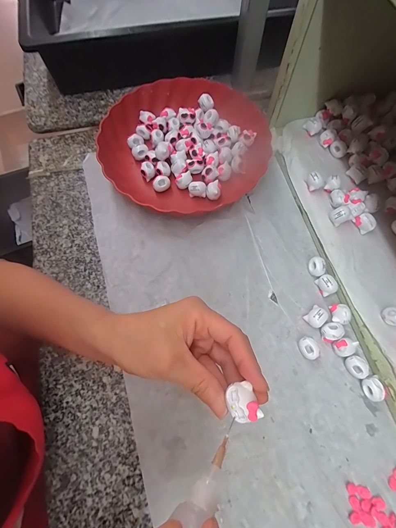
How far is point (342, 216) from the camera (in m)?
0.352
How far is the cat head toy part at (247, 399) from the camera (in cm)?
18.5
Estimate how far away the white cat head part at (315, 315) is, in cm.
33.1
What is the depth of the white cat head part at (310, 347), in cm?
31.7
